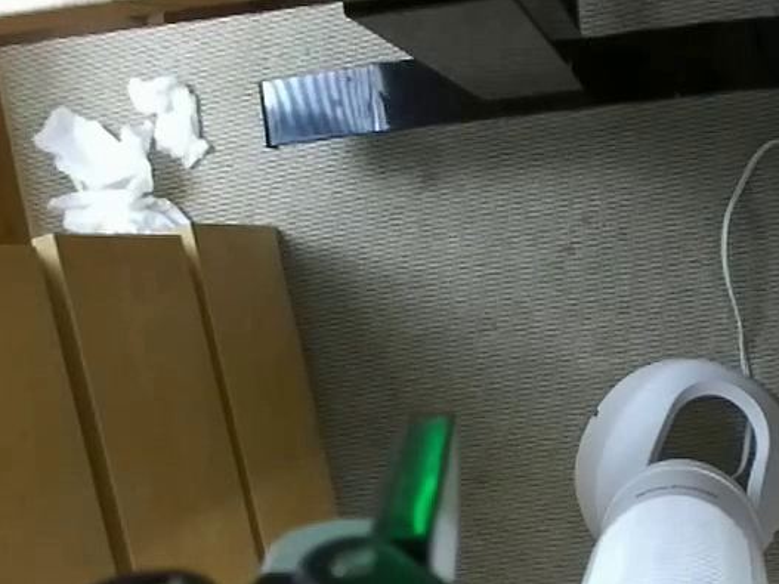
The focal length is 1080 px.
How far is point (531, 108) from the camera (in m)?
1.201
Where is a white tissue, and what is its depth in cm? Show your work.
Pixel: (160, 95)
Endpoints: (151, 78), (199, 162)
Apparent size = sqrt((199 - 151)^2 + (162 - 78)^2) = 97 px
Actual size ≈ 11.5 cm
Distance = focal length * actual size / apparent size = 1080 * 11.5 / 97 = 128.0 cm
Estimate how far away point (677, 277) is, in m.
1.234
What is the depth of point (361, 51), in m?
1.270
